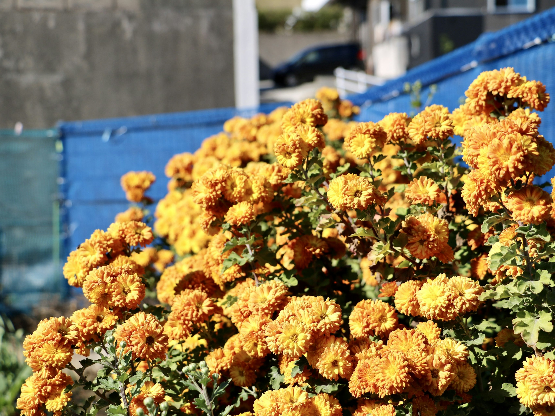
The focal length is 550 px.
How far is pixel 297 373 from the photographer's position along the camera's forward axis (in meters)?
1.38

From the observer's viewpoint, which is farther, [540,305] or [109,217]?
[109,217]

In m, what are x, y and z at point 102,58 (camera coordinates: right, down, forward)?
(-2.57, -2.21, 8.09)

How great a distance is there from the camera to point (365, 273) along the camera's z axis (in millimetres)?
1864

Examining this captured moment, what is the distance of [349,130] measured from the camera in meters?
1.92

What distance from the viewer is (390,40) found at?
61.4 ft

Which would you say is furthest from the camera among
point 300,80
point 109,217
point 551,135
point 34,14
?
point 300,80

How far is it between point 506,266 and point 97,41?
307 inches

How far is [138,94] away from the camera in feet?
27.3

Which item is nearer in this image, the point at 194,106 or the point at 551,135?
the point at 551,135

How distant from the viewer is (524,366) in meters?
1.27

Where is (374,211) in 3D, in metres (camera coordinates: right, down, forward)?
(0.27, 0.01, 1.51)

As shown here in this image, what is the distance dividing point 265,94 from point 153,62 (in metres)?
14.7

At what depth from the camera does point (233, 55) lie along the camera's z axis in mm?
8370

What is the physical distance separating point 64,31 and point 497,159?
8000 mm

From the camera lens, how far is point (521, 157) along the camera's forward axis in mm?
1171

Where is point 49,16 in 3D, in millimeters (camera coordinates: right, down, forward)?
(-3248, -2724, 7843)

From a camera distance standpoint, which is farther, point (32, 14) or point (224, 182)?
point (32, 14)

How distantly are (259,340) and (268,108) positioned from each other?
4993 millimetres

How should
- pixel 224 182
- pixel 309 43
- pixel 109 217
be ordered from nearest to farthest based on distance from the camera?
1. pixel 224 182
2. pixel 109 217
3. pixel 309 43

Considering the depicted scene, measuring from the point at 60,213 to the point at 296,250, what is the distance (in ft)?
17.9

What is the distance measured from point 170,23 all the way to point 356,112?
17.1 feet

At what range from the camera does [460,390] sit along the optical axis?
1.32m
